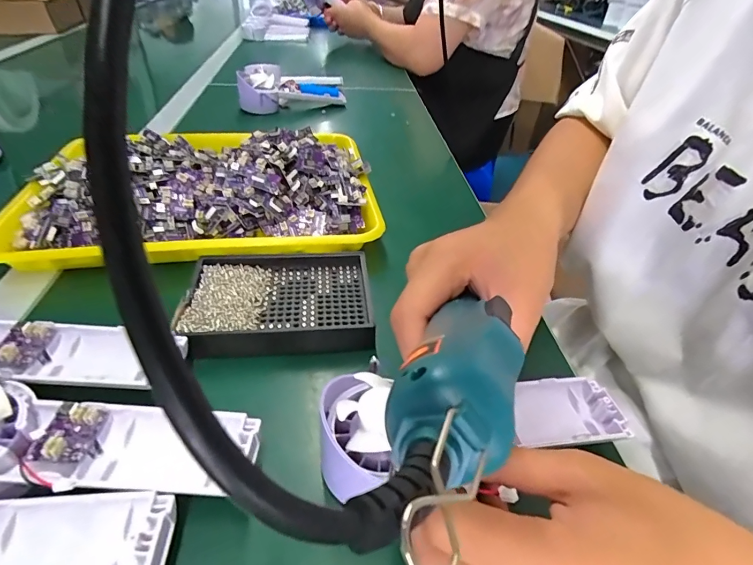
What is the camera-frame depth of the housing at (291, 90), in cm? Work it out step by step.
Opposite edges: (238, 92), (342, 80)
Physical size parallel to the image plane ≈ 18.2 cm
Size in pixels = √((342 - 238)² + (92 - 80)²) = 105 px
Focal length ≈ 410 px
Distance = focal length × physical size / size in pixels = 410 × 18.2 / 105 = 71.1 cm
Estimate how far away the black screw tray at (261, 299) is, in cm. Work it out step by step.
Opposite edges: (173, 316), (372, 306)
Physical size parallel to the image plane ≈ 15.5 cm
Size in pixels = √((372 - 173)² + (316 - 306)²) = 199 px
Distance = focal length × physical size / size in pixels = 410 × 15.5 / 199 = 31.9 cm
